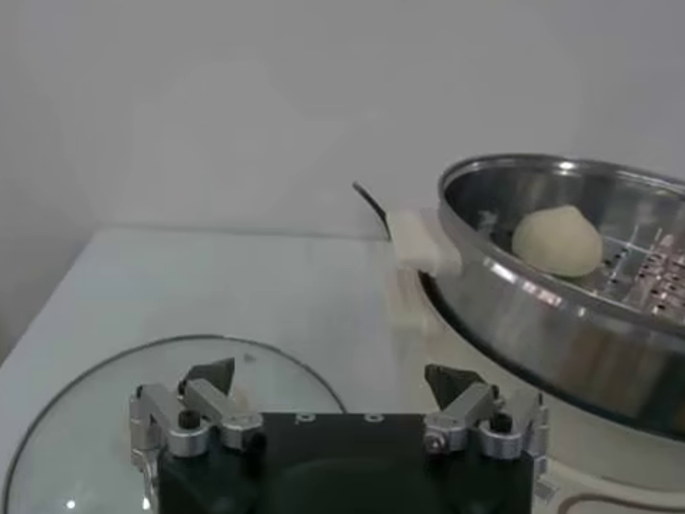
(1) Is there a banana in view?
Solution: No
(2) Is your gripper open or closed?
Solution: Open
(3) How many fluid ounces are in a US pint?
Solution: There are 16 US fluid ounces in a US pint.
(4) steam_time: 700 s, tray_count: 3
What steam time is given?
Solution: 700 s
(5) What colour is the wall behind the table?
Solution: Light grey
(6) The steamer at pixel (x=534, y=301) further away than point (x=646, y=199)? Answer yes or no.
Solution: no
